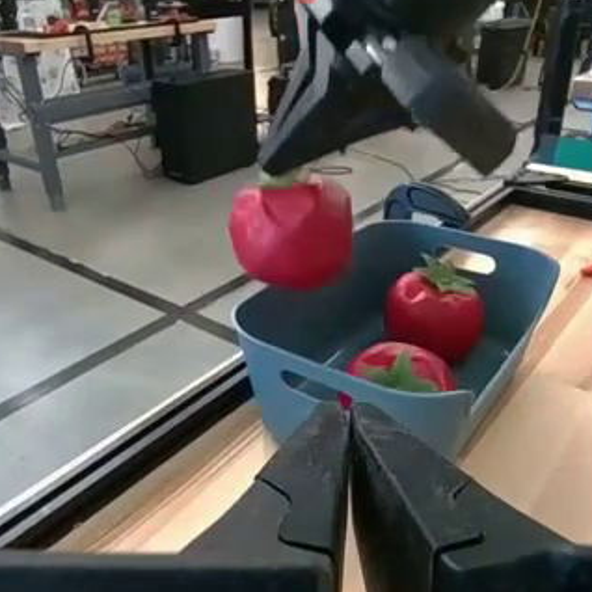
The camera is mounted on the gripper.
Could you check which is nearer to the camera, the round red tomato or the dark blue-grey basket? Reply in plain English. That would be the round red tomato.
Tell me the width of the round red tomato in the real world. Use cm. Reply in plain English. About 6.7 centimetres across.
